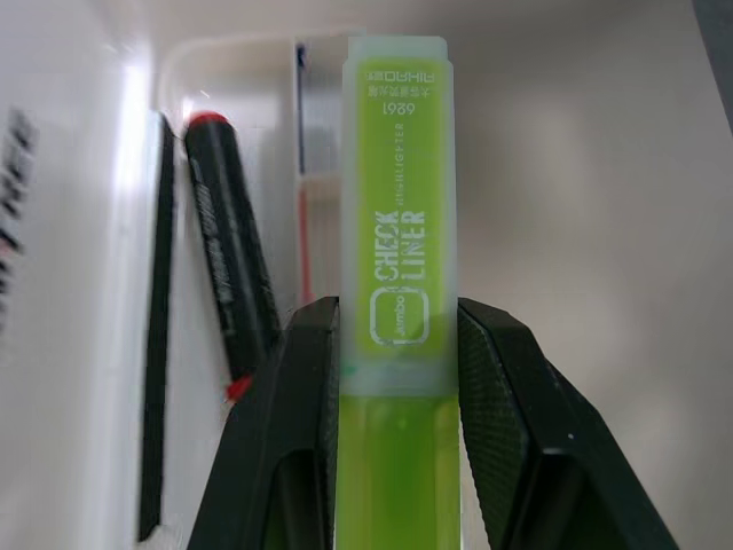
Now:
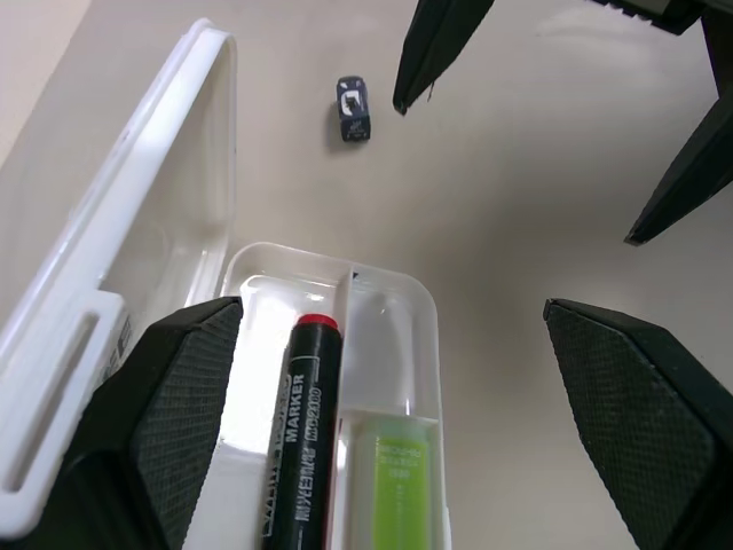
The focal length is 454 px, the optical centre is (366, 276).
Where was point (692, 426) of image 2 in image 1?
on the gripper
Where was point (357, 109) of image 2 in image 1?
out of view
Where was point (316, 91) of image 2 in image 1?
out of view
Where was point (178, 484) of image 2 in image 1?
on the gripper
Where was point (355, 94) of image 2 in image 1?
out of view
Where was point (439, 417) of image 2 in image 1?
hidden
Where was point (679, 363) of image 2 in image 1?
on the gripper
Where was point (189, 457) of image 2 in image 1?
on the gripper
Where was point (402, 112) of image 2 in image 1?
out of view
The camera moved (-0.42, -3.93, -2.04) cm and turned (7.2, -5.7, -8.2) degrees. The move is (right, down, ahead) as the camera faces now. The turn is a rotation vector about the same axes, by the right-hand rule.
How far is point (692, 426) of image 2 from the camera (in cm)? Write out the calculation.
Same point in image 1: it moves with the camera, so can't triangulate
Depth by eye: about 5.8 cm
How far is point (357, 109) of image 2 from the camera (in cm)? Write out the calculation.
Same point in image 1: out of view, so can't triangulate
Depth by eye: about 22.0 cm
